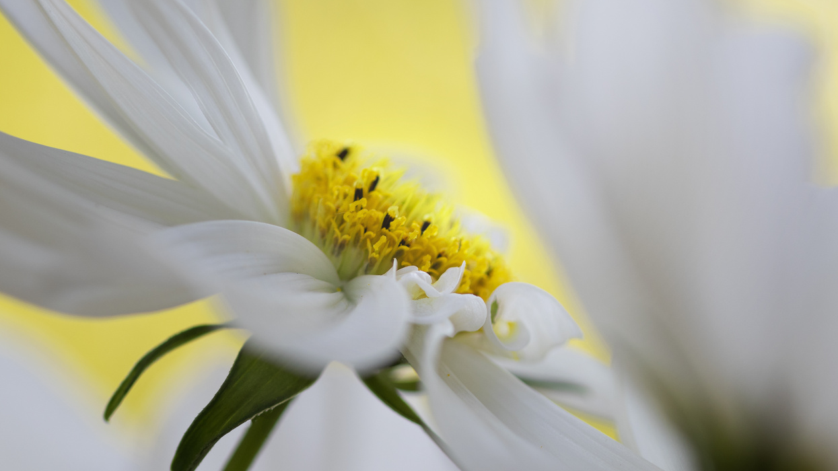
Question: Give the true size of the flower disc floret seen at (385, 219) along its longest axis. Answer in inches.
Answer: 0.6

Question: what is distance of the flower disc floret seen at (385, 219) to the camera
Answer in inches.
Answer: 3.3

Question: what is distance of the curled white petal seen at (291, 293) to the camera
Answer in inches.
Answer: 2.7

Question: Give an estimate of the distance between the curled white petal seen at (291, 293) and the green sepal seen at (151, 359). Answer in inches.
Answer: 0.5

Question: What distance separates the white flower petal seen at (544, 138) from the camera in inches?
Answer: 3.2

